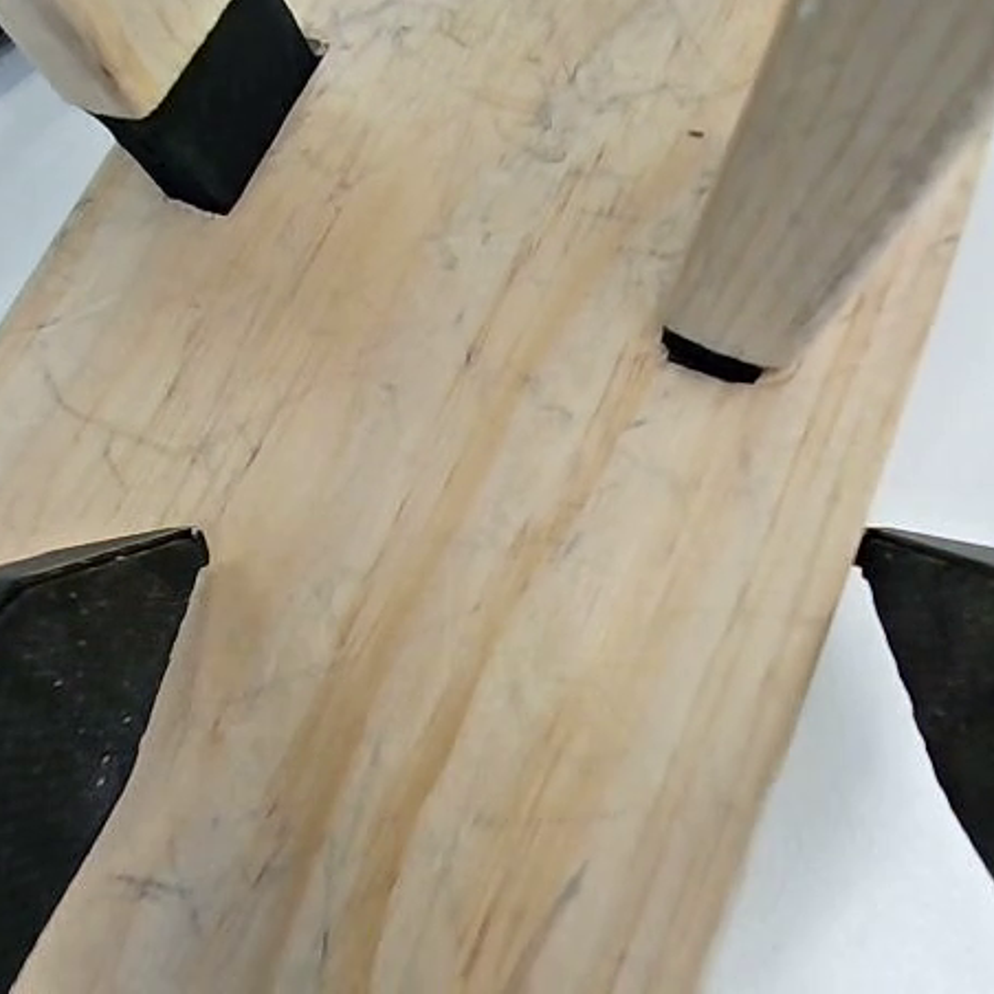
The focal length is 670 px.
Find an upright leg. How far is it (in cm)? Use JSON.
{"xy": [874, 137], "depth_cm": 6.1}
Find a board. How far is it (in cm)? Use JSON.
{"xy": [458, 557], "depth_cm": 9.6}
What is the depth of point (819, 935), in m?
0.093
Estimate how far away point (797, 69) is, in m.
0.060
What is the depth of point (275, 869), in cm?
8.7
